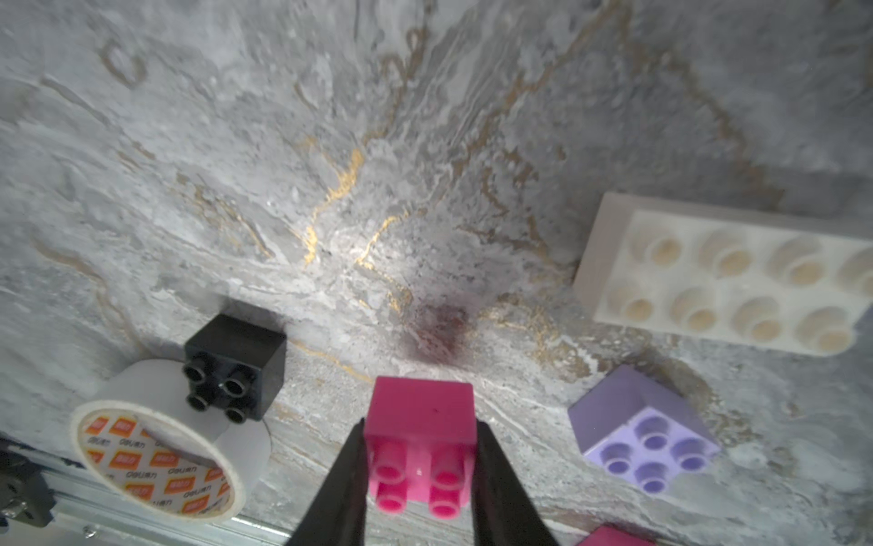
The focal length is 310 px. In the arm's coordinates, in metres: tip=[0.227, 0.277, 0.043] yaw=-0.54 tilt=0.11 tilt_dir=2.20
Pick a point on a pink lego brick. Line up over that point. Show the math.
Pink lego brick: at (421, 439)
Going straight down, the gripper lands at: (425, 441)
Error right in the picture ≈ 0.000 m
Error up in the picture ≈ 0.010 m
Picture right, in the arm's axes = (cos(yaw), sin(yaw)) = (cos(-0.54), sin(-0.54)) = (0.858, -0.514)
Picture up, in the arm's axes = (-sin(yaw), cos(yaw)) = (0.514, 0.858)
Move = error right × picture right + error up × picture up = 0.000 × (0.858, -0.514) + 0.010 × (0.514, 0.858) = (0.005, 0.009) m
Target = tip + move = (0.227, 0.277) + (0.005, 0.009) = (0.232, 0.286) m
Length of the move = √(0.005² + 0.009²) = 0.010 m
Lined up before moving (within 0.02 m)? 0.010 < 0.02, so yes
